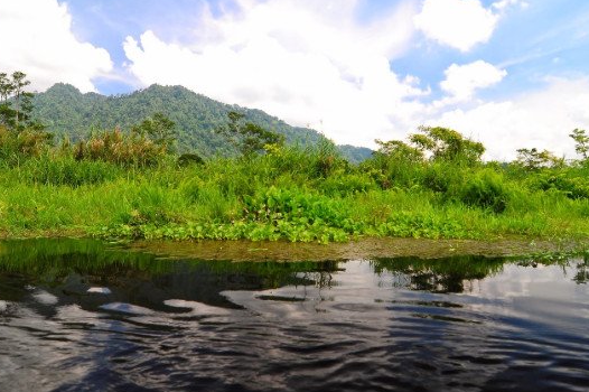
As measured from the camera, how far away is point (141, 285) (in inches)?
186

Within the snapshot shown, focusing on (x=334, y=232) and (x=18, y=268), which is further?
(x=334, y=232)

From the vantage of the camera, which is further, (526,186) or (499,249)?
(526,186)

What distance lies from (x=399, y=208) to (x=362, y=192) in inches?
59.3

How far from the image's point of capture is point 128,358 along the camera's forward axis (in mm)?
2834

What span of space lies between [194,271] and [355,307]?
217 centimetres

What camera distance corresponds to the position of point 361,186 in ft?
38.5

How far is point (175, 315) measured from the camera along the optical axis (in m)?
3.77

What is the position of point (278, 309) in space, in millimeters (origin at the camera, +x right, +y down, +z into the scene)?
(-147, 998, 4002)

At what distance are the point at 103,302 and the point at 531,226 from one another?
808 cm

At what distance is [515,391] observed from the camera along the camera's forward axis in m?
2.62

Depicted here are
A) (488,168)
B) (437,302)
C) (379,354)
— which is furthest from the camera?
(488,168)

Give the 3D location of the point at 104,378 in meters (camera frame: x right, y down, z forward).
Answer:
(-1.09, 1.05, 2.56)

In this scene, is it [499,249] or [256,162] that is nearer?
[499,249]

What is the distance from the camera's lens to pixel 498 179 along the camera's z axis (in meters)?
11.1

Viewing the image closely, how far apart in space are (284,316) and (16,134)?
14.9 m

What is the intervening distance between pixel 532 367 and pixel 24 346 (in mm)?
3299

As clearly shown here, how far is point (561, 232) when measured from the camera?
8.98 m

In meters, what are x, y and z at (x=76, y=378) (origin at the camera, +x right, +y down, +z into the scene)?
(-1.25, 1.05, 2.55)

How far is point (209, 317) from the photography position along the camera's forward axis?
3734mm

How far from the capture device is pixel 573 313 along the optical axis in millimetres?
4162

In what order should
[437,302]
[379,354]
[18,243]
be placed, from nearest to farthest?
[379,354] → [437,302] → [18,243]

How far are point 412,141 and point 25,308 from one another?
29.1 meters
